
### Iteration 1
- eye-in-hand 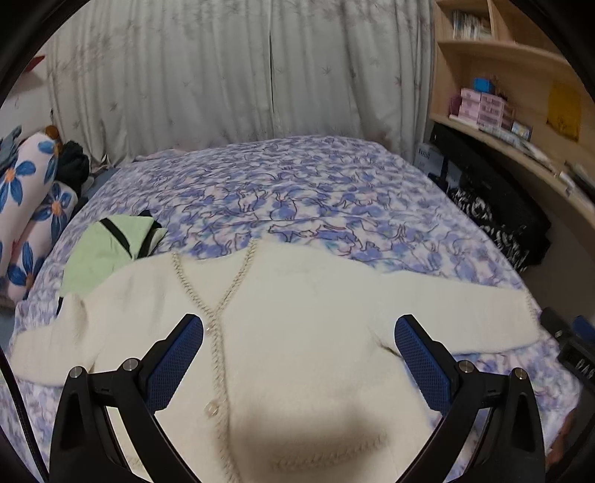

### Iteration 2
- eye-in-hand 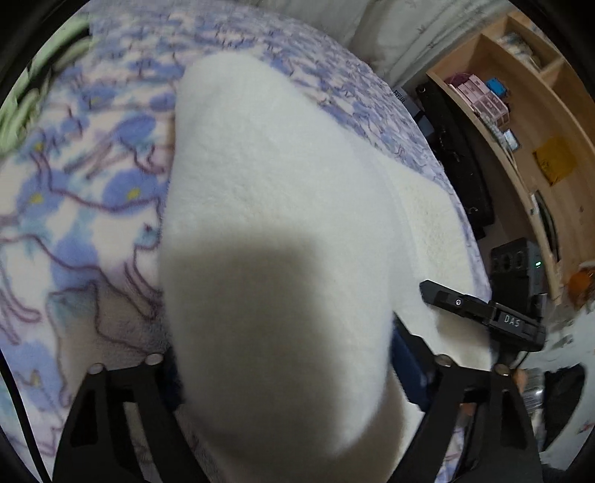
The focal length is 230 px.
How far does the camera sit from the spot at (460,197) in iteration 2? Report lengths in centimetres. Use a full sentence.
The range from the camera to the spot at (460,197) in iteration 2 is 76.7 centimeters.

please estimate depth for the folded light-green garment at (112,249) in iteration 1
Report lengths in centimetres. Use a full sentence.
The picture puts the folded light-green garment at (112,249) in iteration 1 at a depth of 43.6 centimeters.

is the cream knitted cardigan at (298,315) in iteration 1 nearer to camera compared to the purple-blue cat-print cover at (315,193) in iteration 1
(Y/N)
Y.

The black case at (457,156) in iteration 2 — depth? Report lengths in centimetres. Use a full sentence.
The range from the camera to the black case at (457,156) in iteration 2 is 73.4 centimeters.

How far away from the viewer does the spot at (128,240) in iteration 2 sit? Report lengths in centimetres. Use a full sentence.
The camera sees the spot at (128,240) in iteration 2 at a depth of 11.2 centimeters.

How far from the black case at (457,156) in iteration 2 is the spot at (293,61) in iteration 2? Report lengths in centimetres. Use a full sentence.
A string stretched from the spot at (293,61) in iteration 2 to the black case at (457,156) in iteration 2 would measure 80.5 centimeters.

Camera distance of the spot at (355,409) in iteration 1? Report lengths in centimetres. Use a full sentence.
The camera depth at the spot at (355,409) in iteration 1 is 23.0 centimeters.

